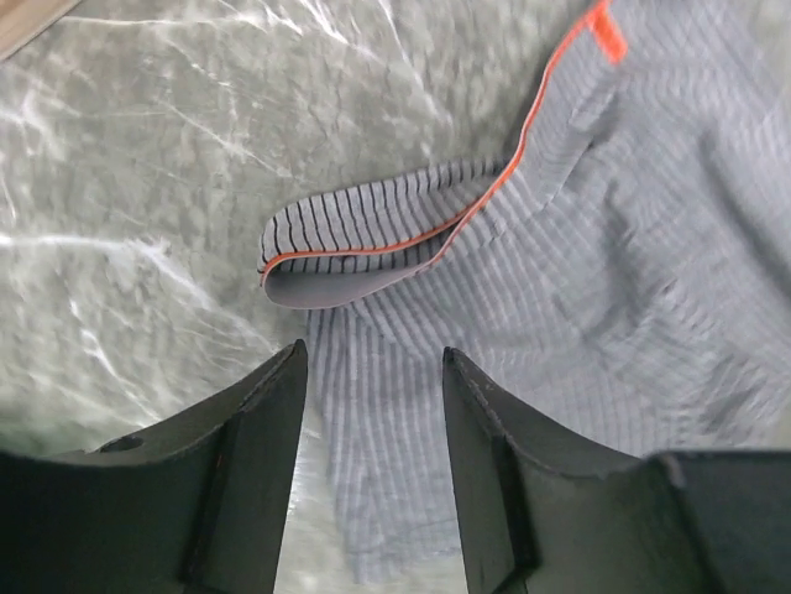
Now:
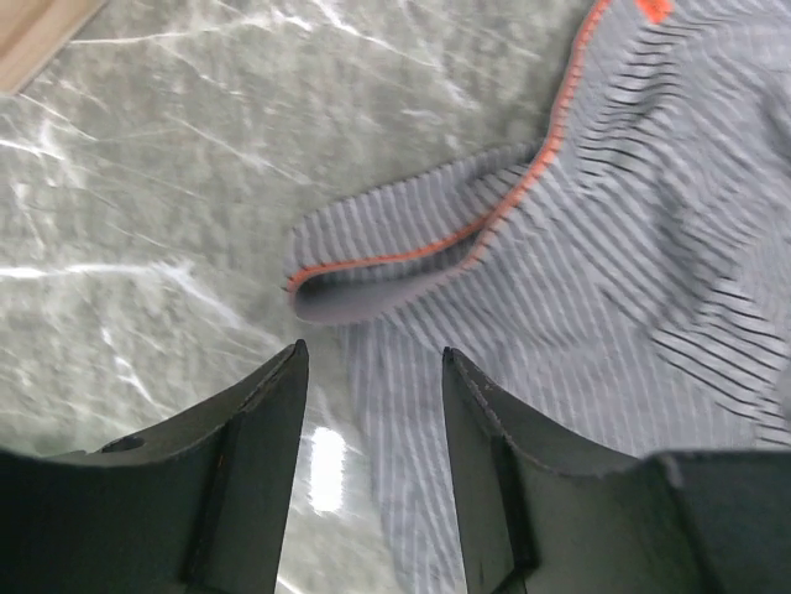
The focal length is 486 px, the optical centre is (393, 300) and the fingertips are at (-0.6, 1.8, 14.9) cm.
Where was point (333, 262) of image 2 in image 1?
[307, 251]
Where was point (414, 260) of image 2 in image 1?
[384, 255]
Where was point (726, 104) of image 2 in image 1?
[668, 142]
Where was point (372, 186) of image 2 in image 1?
[350, 184]
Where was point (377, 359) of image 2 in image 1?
[341, 347]
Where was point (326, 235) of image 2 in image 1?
[302, 226]
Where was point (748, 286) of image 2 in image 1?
[679, 303]
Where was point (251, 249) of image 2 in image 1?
[228, 234]
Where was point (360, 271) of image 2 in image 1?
[332, 262]
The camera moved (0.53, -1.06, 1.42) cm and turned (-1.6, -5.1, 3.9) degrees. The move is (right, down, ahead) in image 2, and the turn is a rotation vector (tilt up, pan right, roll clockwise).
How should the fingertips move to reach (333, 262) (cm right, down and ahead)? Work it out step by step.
In image 1: (307, 251)
Lens distortion: small
Without the rotation = (307, 251) rotated by (1.6, 5.1, -3.9) degrees = (347, 242)
Shift in y = 242 - 262 = -20 px
Pixels from centre = 242 - 300 = -58 px
Depth = (focal length × move down - pixels from centre × move ahead) / shift = (486 × (-1.06) - (-58) × 1.42) / (-20) = (-515.16 - (-82.36)) / (-20) = -432.8 / (-20) = 21.6 cm
Right of the camera = (x - centre x) × depth / focal length = (333 - 393) × 21.6 / 486 = -2.7 cm
Down from the camera = (y - centre y) × depth / focal length = (262 - 300) × 21.6 / 486 = -1.7 cm
From the fingertips = (right, down, depth) - fingertips = (-2.7, -1.7, 21.6) - (-0.6, 1.8, 14.9) = (-2.1, -3.5, 6.7) cm
Between the fingers? no
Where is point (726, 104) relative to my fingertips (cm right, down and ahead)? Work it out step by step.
In image 1: (668, 142)
Lens distortion: small
Without the rotation = (668, 142) rotated by (1.6, 5.1, -3.9) degrees = (719, 96)
Shift in y = 96 - 104 = -8 px, too small to triangulate
Depth ≈ 24.4 cm
Right of the camera ≈ 17.0 cm
Down from the camera ≈ -10.0 cm
From the fingertips = (right, down, depth) - fingertips = (17.0, -10.0, 24.4) - (-0.6, 1.8, 14.9) = (17.6, -11.8, 9.5) cm
Between the fingers? no
